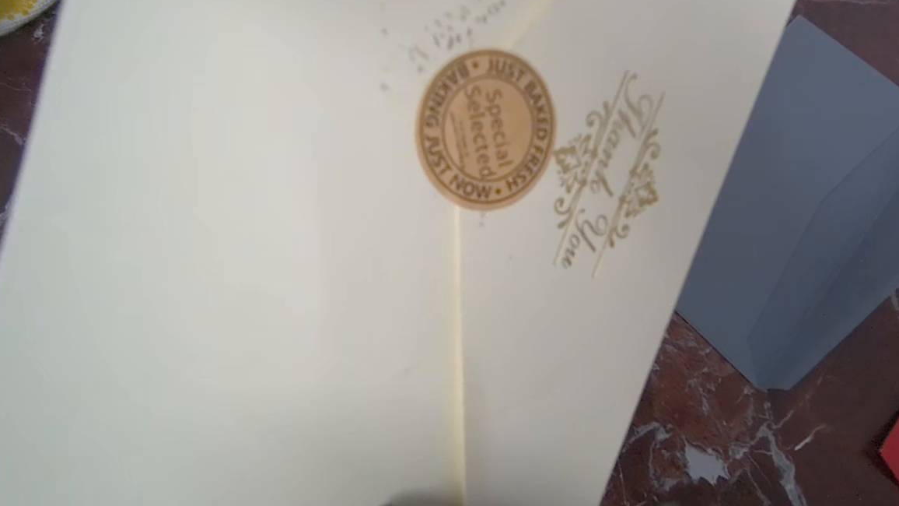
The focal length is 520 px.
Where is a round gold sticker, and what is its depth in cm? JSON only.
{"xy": [487, 120], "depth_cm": 8.7}
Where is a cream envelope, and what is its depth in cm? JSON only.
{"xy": [274, 347], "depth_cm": 8.3}
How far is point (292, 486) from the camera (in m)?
0.090
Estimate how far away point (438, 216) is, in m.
0.086
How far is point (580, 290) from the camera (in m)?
0.096
